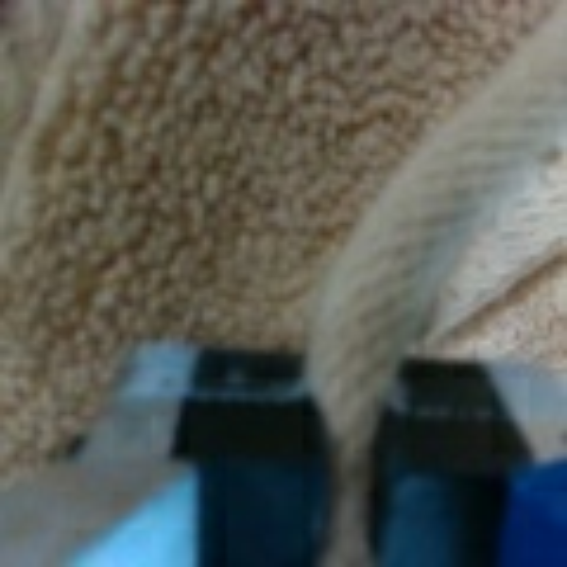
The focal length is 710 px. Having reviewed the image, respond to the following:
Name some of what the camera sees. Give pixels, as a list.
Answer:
- towel (356,295)

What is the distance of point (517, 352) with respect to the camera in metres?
0.115

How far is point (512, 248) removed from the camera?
0.108 metres
